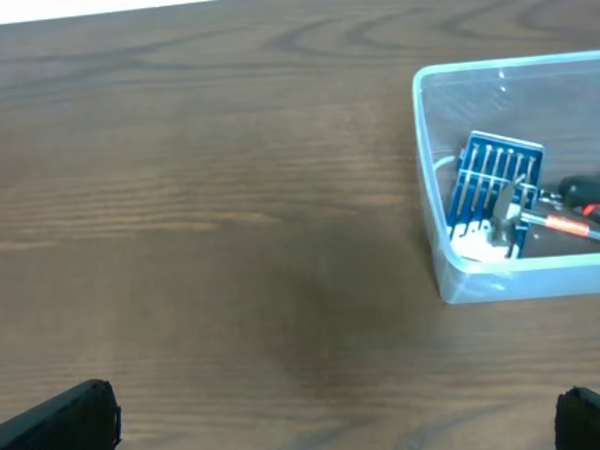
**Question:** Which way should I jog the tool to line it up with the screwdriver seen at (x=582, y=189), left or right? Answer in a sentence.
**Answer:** Relative to the gripper, the screwdriver seen at (x=582, y=189) is on the right.

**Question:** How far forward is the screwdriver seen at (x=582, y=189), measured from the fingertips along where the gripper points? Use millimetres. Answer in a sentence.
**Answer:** The gripper's remaining advance to be level with the screwdriver seen at (x=582, y=189) is 286 mm.

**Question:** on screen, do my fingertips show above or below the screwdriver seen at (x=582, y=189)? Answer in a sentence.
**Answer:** In the shot, the fingertips are below the screwdriver seen at (x=582, y=189).

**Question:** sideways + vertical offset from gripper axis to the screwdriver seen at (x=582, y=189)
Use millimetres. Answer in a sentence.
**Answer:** The alignment correction needed for the screwdriver seen at (x=582, y=189) in the gripper frame is 203 mm to the right and 46 mm down.

